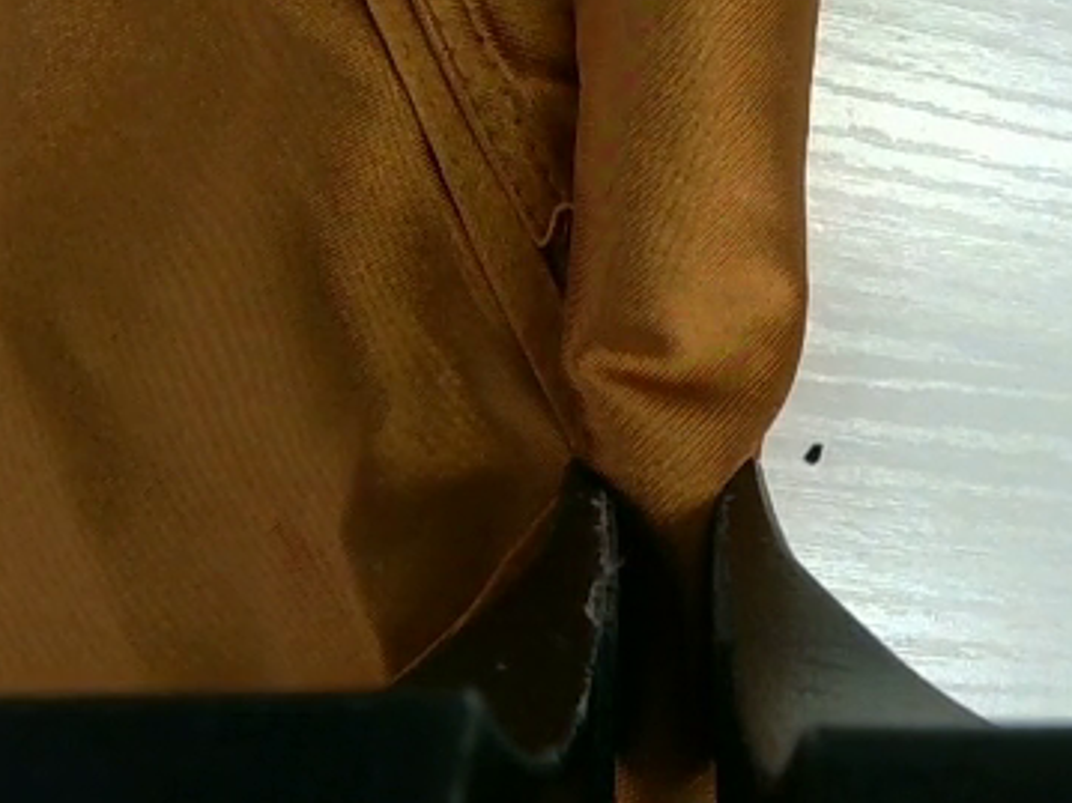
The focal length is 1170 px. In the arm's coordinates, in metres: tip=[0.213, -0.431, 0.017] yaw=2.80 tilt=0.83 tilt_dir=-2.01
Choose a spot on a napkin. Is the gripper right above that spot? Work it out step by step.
Napkin: pixel (673, 264)
Spot straight below the gripper: (663, 474)
Error right in the image ≈ -0.001 m
Error up in the image ≈ 0.028 m
Image right, in the arm's axes = (cos(yaw), sin(yaw)) = (cos(2.80), sin(2.80)) = (-0.942, 0.335)
Image up, in the arm's axes = (-sin(yaw), cos(yaw)) = (-0.335, -0.942)
Move = error right × image right + error up × image up = -0.001 × (-0.942, 0.335) + 0.028 × (-0.335, -0.942) = (-0.008, -0.027) m
New position = tip + move = (0.213, -0.431) + (-0.008, -0.027) = (0.205, -0.458) m
Distance to move = √((-0.008)² + (-0.027)²) = 0.028 m
Lined up (within 0.02 m)? 0.028 ≥ 0.02, so no
